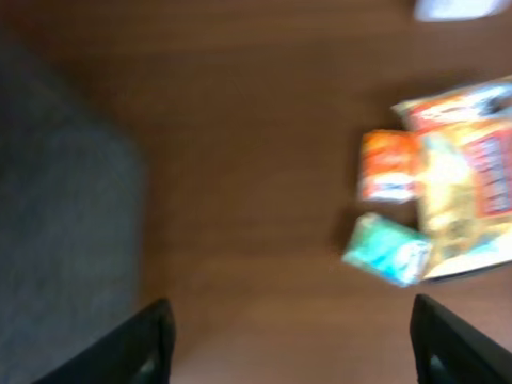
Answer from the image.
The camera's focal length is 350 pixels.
Jaw opening for the green packet at (387,251)? No need to be exact.
8 cm
I'm about to grab the orange-edged snack packet at (390,145). How wide is it? No need to be exact.
6 cm
Camera-to-green packet at (387,251) range? No need to be exact.
37 cm
What depth would a depth sensor at the camera report for the orange-edged snack packet at (390,145)? No need to be exact.
39 cm
